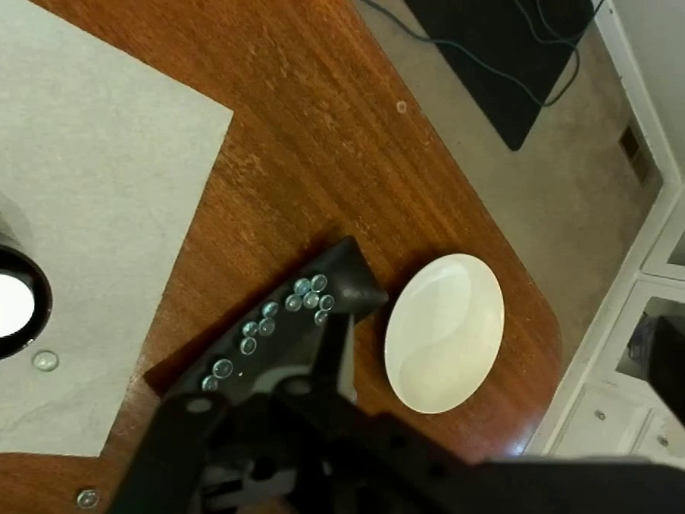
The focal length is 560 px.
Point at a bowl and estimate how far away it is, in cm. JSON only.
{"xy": [444, 334], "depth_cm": 77.5}
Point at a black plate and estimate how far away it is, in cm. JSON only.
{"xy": [292, 336], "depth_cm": 61.5}
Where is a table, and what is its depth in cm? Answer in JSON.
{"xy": [329, 167], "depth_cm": 61.8}
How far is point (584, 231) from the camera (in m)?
2.35
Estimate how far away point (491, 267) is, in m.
0.82
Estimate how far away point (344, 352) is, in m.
0.14
